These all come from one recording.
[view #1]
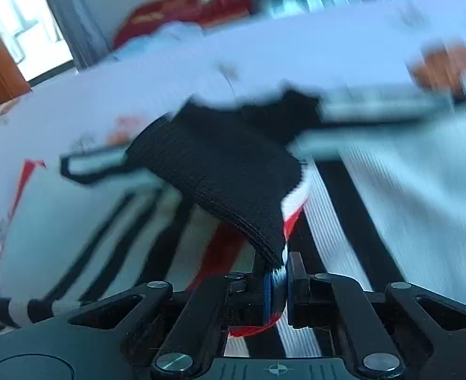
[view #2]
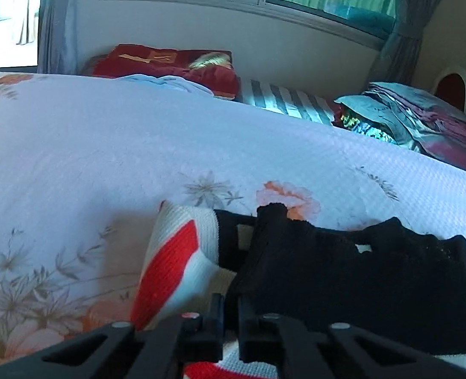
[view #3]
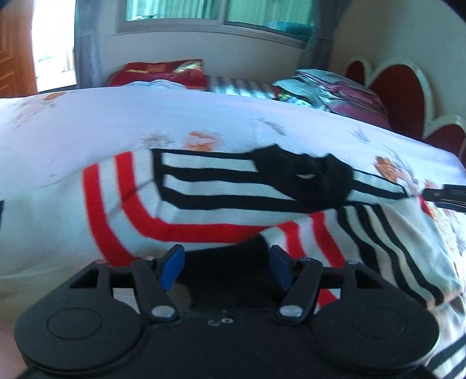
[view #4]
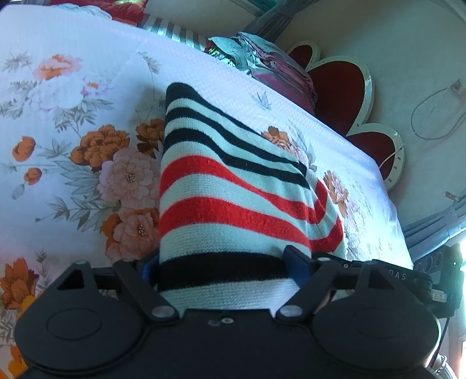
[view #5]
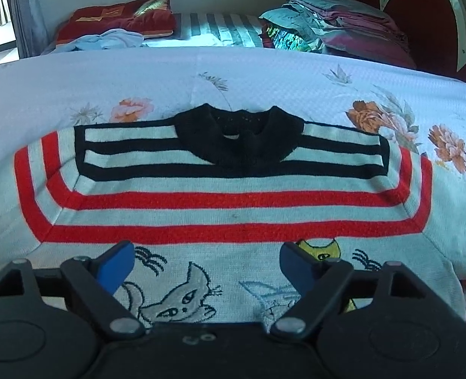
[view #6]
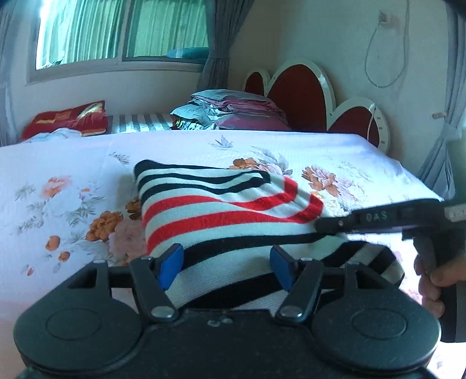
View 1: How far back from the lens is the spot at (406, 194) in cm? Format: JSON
{"answer_cm": 18.8}
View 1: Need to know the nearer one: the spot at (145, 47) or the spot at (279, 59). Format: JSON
{"answer": "spot at (279, 59)"}
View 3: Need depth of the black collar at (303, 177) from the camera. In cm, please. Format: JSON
{"answer_cm": 25.4}
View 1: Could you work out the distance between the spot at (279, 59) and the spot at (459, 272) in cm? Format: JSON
{"answer_cm": 29.7}
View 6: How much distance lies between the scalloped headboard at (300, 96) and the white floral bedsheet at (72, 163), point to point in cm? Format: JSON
{"answer_cm": 137.6}
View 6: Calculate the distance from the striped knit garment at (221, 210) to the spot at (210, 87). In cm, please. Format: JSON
{"answer_cm": 179.8}
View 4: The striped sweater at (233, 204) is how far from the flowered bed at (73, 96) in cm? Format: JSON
{"answer_cm": 18.9}
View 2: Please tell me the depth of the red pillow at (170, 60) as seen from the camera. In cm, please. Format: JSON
{"answer_cm": 138.3}
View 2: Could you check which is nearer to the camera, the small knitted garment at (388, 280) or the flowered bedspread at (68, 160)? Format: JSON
{"answer": "small knitted garment"}
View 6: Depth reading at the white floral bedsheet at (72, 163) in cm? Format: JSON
{"answer_cm": 32.0}
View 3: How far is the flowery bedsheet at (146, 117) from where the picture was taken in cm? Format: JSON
{"answer_cm": 31.8}
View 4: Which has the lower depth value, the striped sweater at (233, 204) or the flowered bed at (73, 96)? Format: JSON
{"answer": "striped sweater"}
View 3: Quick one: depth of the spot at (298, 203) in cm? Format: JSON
{"answer_cm": 22.4}
